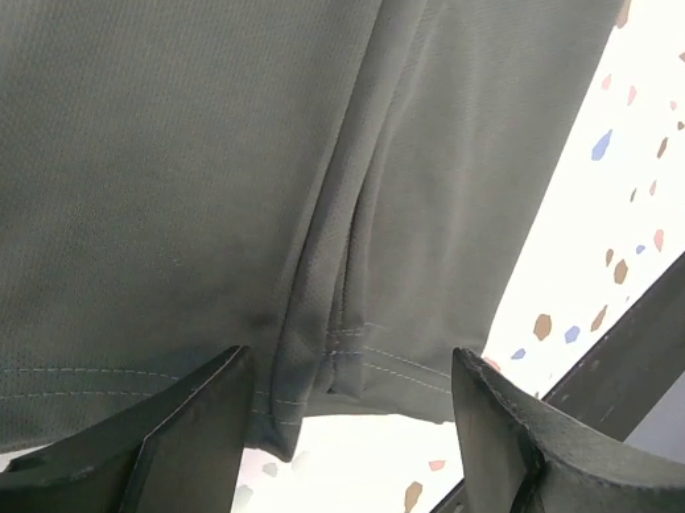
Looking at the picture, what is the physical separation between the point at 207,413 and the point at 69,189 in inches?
2.59

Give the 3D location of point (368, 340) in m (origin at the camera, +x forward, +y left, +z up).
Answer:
(0.196, -0.010, -0.032)

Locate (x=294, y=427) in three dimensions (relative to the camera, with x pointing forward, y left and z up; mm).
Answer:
(185, 17, -62)

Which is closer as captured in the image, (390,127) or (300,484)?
(390,127)

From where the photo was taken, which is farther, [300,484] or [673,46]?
[673,46]

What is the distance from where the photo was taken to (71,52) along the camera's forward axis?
0.121m

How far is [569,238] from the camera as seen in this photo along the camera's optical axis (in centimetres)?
25.5

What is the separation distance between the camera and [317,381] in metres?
0.188

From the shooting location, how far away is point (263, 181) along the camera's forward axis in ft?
0.515

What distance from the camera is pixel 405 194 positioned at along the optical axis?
0.613ft

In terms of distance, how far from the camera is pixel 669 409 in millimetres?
393

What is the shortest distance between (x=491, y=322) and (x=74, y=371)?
0.551 feet

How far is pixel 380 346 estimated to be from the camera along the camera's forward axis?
0.200 m

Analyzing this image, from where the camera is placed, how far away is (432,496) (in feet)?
0.852

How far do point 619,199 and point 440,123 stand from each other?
5.69 inches

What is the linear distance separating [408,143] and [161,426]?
0.419 ft

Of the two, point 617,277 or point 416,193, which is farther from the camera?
point 617,277
